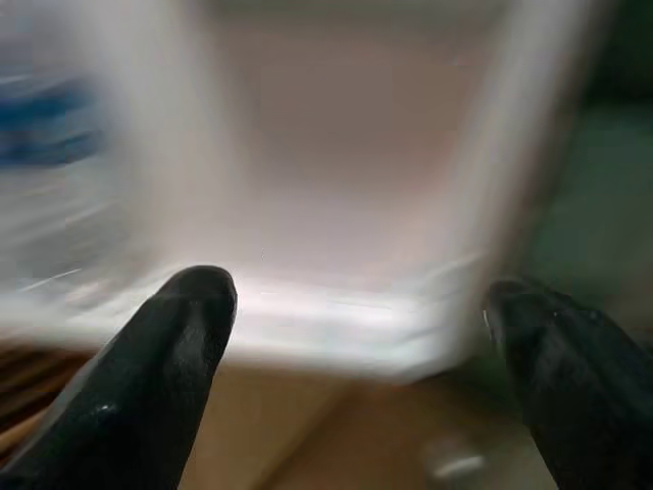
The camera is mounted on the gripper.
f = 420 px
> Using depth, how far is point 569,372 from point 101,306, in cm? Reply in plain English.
About 28.6 cm.
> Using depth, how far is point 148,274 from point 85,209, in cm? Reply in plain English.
About 5.9 cm.
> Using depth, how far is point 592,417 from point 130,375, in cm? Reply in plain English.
About 7.0 cm.
